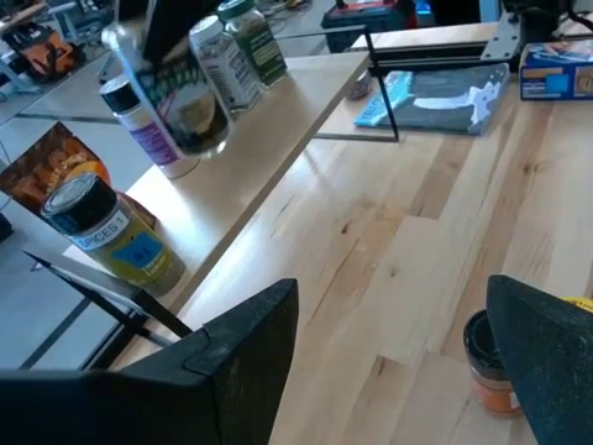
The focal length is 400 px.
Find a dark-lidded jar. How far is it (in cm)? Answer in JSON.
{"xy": [83, 209], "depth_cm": 26.5}
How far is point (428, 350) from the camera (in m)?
0.385
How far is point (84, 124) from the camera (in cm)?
348.5
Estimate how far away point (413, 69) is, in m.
0.724
